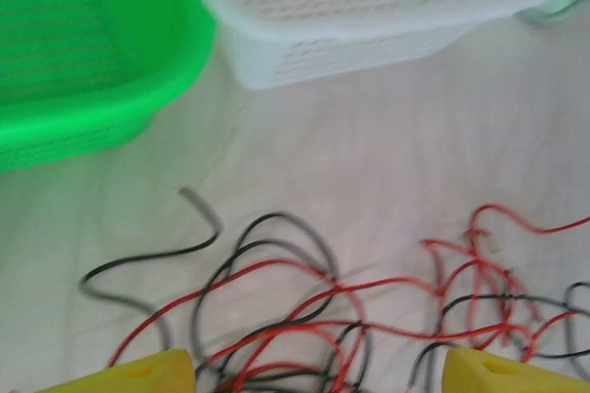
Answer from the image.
TCP correction for the green basket at pixel x=88, y=51 ... left by 15.5 centimeters, up by 5.7 centimeters
the green basket at pixel x=88, y=51 forward separation from the jaw tips along the tool axis ... 22.4 centimeters
the white basket at pixel x=291, y=28 distance from fingertips ... 17.2 centimeters
